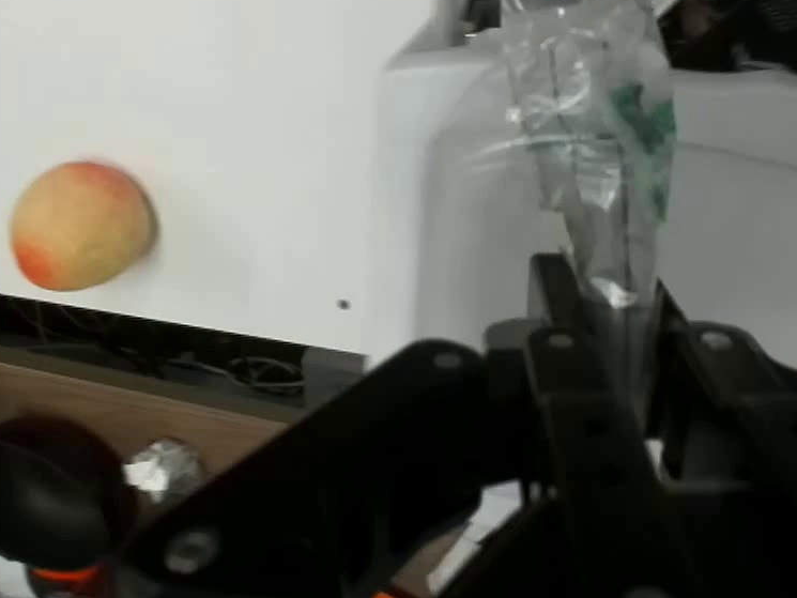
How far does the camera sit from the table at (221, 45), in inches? I'd estimate 16.9 in.
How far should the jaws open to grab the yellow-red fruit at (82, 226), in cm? 8.2 cm
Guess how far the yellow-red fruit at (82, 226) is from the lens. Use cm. Somewhere near 44.2 cm.
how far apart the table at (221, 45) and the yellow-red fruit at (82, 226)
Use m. 0.129 m or so.
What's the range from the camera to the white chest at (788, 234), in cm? Estimated at 23.6 cm.
